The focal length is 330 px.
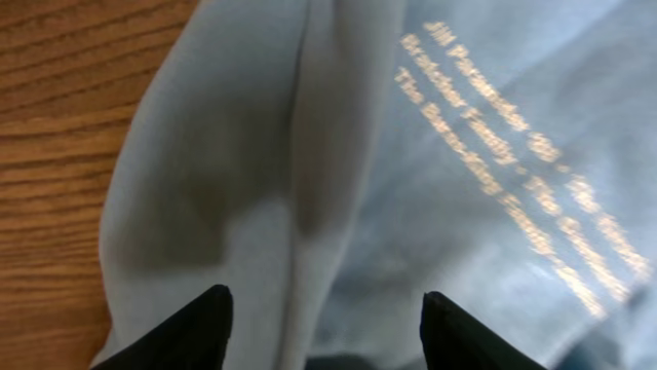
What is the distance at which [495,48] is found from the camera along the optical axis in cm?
10.6

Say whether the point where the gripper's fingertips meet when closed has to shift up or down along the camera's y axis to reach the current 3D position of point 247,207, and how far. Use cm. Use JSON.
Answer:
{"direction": "up", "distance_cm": 2.7}

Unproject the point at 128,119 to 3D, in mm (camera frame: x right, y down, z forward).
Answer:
(-66, -22, 109)

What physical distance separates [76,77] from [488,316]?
0.548 feet

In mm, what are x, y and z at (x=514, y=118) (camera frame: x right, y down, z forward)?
(63, -23, 113)

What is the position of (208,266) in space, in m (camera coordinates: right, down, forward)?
(-0.042, 0.028, 0.116)

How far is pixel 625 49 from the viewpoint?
10.7cm

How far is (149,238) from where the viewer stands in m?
0.11

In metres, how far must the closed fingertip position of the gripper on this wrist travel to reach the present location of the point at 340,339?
0.04

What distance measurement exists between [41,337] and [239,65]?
0.457 feet

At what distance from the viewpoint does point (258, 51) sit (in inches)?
3.96

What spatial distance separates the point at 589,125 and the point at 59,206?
18.8cm

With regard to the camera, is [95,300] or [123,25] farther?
[95,300]

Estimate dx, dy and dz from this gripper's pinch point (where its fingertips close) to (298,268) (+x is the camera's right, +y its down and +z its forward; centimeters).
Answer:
(-1.0, -0.5, 2.1)

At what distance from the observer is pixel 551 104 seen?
0.365 ft

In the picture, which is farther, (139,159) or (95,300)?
(95,300)

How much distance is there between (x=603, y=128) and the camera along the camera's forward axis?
0.11 meters

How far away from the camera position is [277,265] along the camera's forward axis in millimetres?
116

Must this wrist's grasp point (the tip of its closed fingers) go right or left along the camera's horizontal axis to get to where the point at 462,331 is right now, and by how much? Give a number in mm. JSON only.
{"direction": "right", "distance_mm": 29}

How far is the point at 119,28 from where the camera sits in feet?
0.33

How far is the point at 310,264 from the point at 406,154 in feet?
0.16

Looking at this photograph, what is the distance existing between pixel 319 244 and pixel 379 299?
0.108 feet

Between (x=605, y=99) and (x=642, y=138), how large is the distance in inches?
0.77

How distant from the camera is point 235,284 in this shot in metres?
0.12

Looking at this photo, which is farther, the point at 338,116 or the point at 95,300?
the point at 95,300
